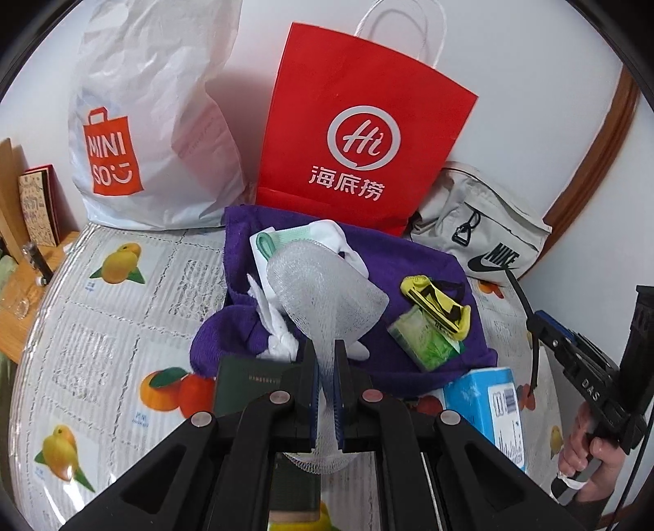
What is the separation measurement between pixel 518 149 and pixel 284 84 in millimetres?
480

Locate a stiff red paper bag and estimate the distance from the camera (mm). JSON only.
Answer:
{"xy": [360, 135], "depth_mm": 250}

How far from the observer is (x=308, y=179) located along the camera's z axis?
0.299 meters

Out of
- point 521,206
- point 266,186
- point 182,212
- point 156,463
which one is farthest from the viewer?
point 521,206

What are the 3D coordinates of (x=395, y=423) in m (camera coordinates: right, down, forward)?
(0.022, 0.042, 0.065)

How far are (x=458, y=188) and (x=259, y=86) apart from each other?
13.15 inches

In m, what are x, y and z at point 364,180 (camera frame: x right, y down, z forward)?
(0.053, -0.132, 0.298)

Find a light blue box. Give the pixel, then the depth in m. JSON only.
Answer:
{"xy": [495, 409], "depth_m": 0.200}

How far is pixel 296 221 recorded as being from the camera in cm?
32.0

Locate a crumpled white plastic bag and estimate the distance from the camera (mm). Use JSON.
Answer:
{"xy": [164, 123], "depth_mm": 151}

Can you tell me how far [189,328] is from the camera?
22.6 cm

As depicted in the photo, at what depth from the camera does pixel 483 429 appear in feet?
0.608

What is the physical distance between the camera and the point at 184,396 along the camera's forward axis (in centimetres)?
18.6

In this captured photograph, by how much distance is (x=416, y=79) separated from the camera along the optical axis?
0.623 feet

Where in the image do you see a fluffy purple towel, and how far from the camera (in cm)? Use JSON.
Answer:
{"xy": [368, 253], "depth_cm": 35.7}

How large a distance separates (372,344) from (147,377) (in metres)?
0.241

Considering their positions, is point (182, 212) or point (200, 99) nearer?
point (200, 99)

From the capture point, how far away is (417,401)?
0.818 feet

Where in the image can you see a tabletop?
[102, 319]

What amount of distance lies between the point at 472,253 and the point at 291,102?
0.358 meters

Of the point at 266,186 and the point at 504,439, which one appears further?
the point at 266,186

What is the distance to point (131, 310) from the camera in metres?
0.212
